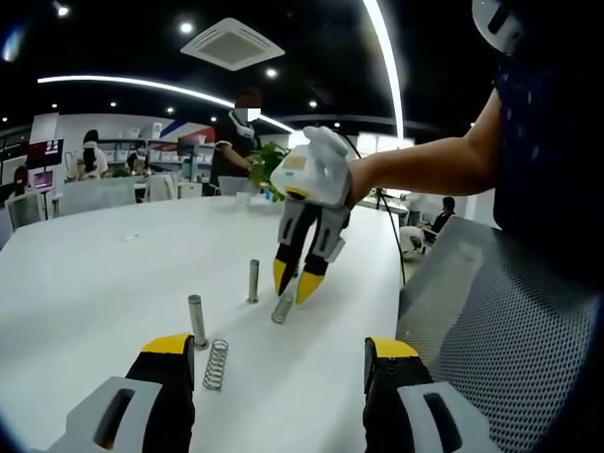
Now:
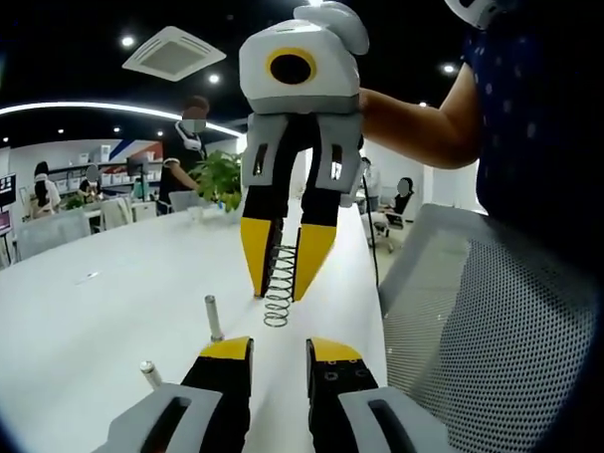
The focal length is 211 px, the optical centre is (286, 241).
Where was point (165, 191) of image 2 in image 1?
[215, 173]
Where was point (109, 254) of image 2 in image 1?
[156, 222]
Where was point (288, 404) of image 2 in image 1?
[302, 363]
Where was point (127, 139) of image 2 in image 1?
[180, 121]
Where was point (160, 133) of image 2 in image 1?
[213, 119]
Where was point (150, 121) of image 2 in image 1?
[204, 106]
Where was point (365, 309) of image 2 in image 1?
[386, 303]
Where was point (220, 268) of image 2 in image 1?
[262, 248]
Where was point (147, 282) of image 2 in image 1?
[192, 249]
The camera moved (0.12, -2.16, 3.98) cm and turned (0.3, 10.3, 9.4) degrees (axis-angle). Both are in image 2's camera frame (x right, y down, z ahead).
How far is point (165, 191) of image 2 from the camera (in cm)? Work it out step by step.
Match in image 1: (215, 173)
Lens distortion: too large to triangulate
Estimated depth ≈ 138.2 cm
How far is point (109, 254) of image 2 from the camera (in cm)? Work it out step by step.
Match in image 1: (156, 222)
Lens distortion: too large to triangulate
Estimated depth ≈ 48.8 cm
